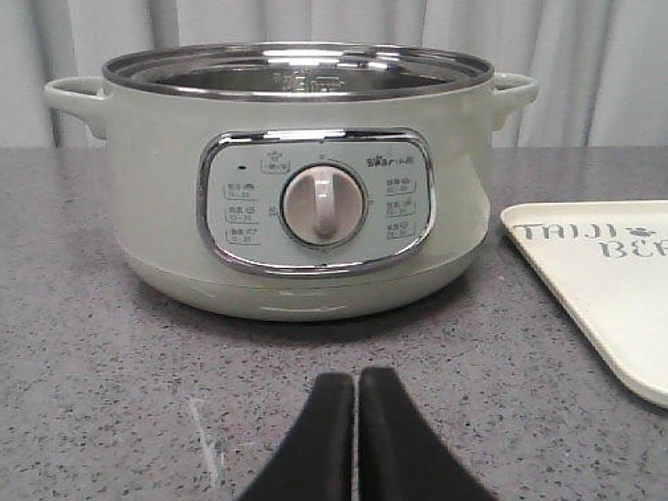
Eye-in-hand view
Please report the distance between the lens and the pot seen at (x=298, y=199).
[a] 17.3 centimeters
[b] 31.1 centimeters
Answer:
b
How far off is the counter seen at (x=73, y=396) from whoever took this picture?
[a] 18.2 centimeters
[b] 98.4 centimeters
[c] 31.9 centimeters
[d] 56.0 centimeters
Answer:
c
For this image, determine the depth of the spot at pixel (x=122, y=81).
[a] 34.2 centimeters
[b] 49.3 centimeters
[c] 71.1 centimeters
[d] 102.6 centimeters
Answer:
a
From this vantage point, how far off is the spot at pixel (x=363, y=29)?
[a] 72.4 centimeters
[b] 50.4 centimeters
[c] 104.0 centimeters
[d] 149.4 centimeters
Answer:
a
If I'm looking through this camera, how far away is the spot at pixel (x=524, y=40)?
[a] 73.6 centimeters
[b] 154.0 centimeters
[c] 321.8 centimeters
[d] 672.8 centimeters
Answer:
a
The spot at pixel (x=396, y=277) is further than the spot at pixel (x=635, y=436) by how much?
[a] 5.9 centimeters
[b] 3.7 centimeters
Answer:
a
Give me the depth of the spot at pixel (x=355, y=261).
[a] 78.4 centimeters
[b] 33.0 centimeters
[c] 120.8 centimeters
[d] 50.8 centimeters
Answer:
b
